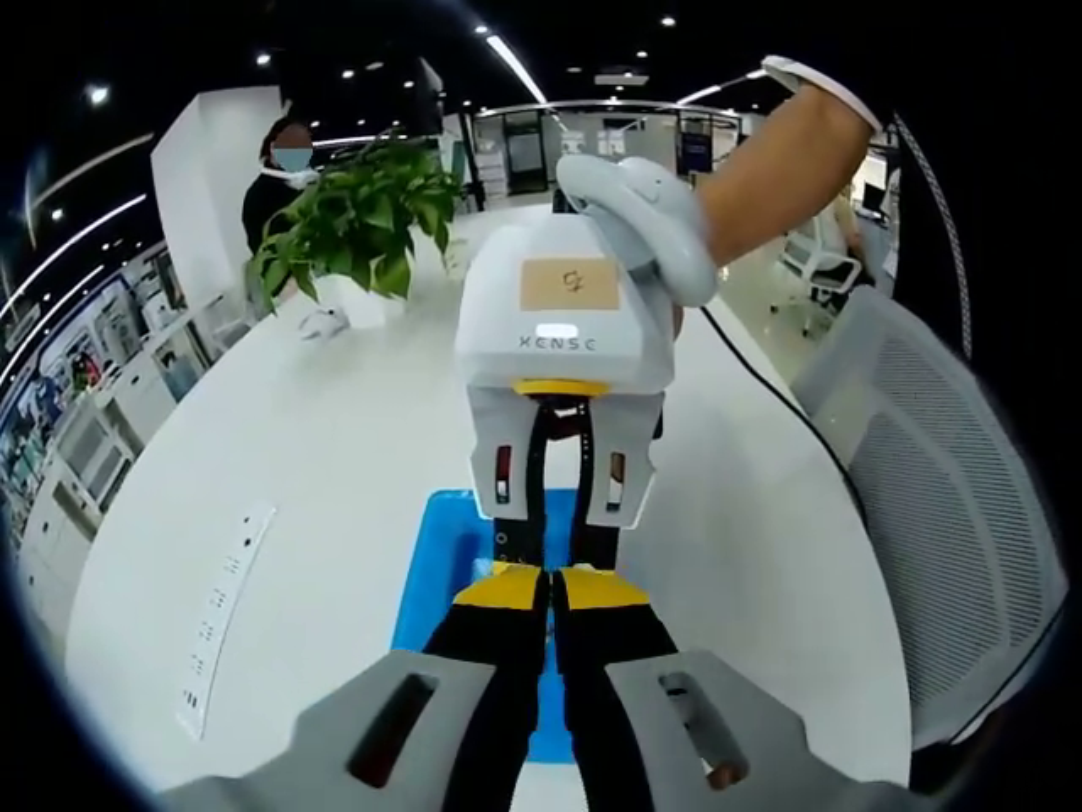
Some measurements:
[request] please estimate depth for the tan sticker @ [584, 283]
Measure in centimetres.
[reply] The tan sticker @ [584, 283] sits about 8.8 cm away.
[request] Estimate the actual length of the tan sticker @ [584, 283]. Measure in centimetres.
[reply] Probably 2.5 cm.
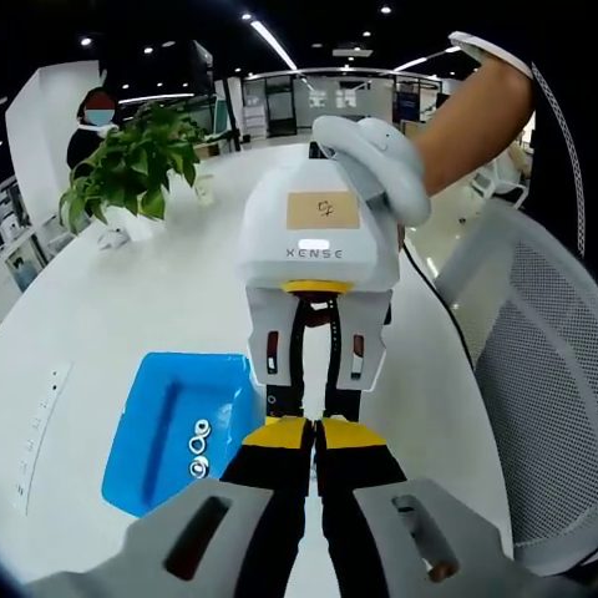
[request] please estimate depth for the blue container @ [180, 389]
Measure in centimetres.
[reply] The blue container @ [180, 389] sits about 26.0 cm away.
